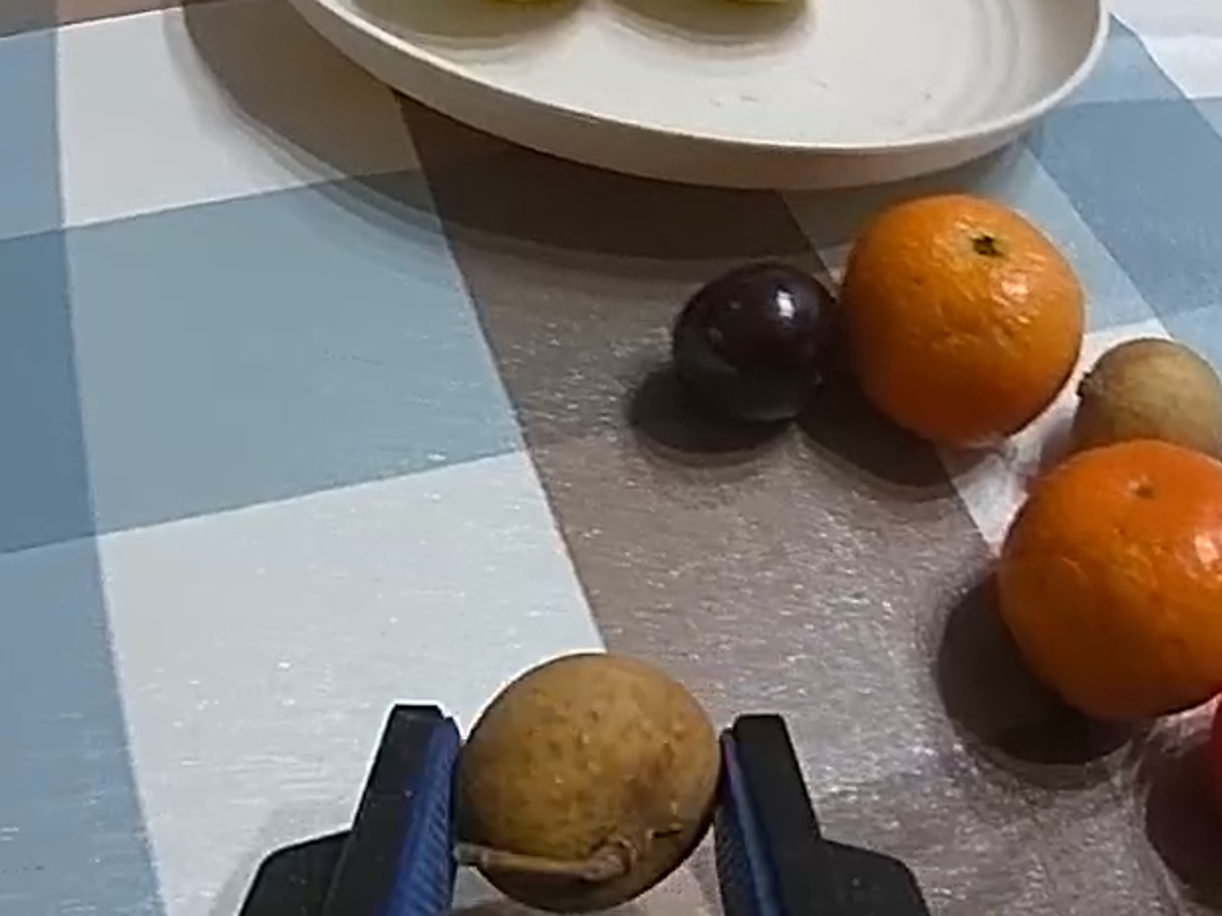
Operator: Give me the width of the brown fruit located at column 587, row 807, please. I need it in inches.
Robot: 1.0
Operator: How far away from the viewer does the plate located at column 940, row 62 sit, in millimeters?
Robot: 257
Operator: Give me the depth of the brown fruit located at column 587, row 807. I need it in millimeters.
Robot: 107
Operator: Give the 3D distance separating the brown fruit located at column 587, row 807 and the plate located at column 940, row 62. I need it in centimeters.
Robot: 20.6
